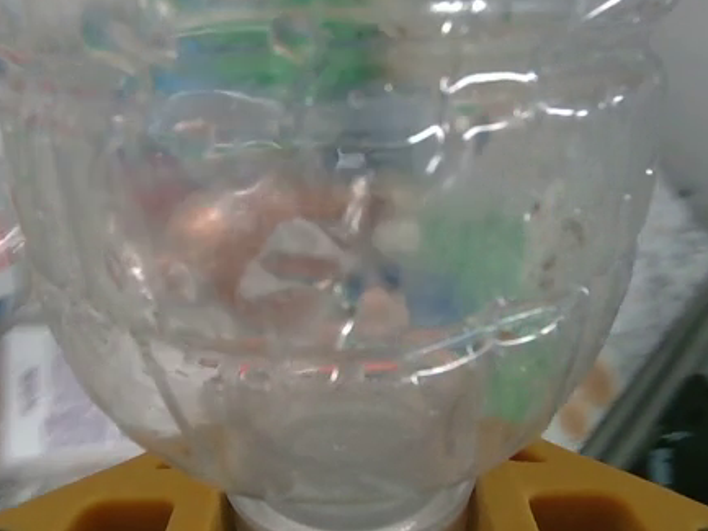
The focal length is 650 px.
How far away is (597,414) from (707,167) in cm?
41.7

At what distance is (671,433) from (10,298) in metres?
0.435

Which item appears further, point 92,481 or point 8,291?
point 8,291

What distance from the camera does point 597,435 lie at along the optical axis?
1.489 ft

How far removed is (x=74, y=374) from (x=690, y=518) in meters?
0.248

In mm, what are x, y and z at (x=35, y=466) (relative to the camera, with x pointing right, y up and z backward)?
(-122, -77, -248)

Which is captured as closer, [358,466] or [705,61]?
[358,466]

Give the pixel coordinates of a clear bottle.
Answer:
(331, 156)

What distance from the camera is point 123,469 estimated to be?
0.079 metres

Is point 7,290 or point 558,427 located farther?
point 558,427

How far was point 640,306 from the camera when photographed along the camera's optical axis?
534mm

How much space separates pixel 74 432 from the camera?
0.844 ft

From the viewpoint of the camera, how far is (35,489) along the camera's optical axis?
0.276m

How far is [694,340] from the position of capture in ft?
1.810

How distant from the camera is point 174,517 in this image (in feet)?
0.227

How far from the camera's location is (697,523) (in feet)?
0.215

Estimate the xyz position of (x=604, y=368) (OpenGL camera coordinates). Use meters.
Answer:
(0.184, -0.075, -0.483)

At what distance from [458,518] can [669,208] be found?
62.2cm
